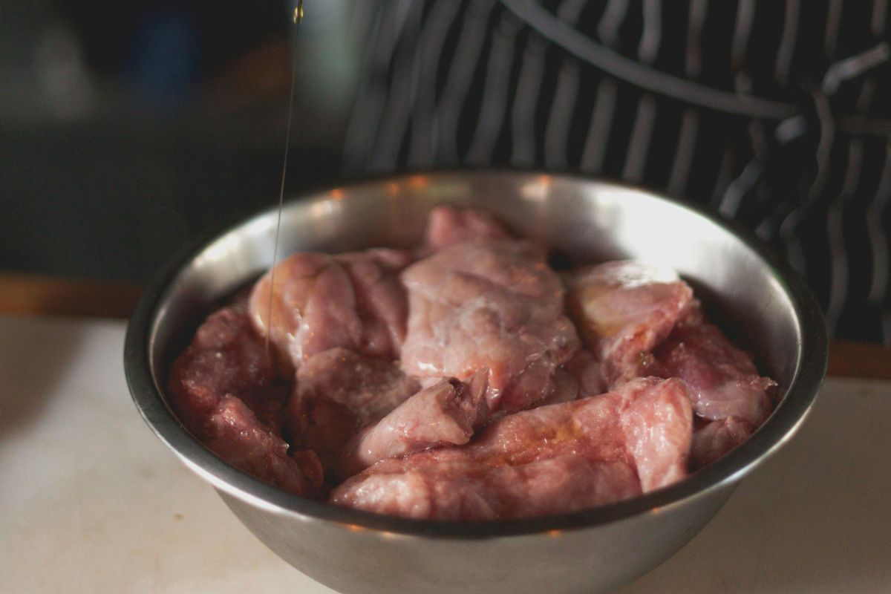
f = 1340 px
* **depth at the raw chicken piece seen at column 542, row 460:** 52.5 cm
* **the raw chicken piece seen at column 542, row 460 size along longest axis:** 14.2 cm
* **estimated depth of the bowl rim seen at column 498, row 526:** 45.4 cm
